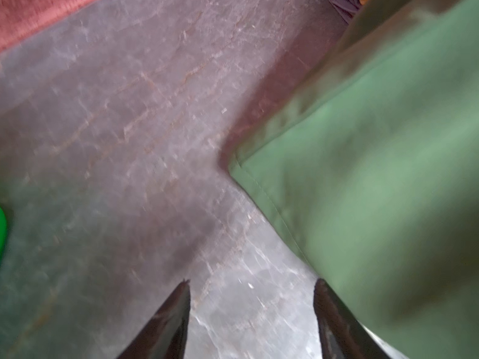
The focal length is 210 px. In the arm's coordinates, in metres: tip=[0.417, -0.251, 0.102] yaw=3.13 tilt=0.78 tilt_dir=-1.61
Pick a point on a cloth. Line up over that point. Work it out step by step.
Cloth: at (392, 172)
Where the gripper would land: (249, 268)
Offset right in the picture ≈ 0.084 m
Offset up in the picture ≈ 0.057 m
Picture right, in the arm's axes = (cos(yaw), sin(yaw)) = (cos(3.13), sin(3.13)) = (-1.000, 0.012)
Picture up, in the arm's axes = (-sin(yaw), cos(yaw)) = (-0.012, -1.000)
Move = offset right * picture right + offset up * picture up = 0.084 * (-1.000, 0.012) + 0.057 * (-0.012, -1.000) = (-0.085, -0.056) m
New position = tip + move = (0.417, -0.251) + (-0.085, -0.056) = (0.332, -0.307) m
Length of the move = sqrt((-0.085)^2 + (-0.056)^2) = 0.102 m
Already lined up (within 0.02 m)? 0.102 >= 0.02, so no
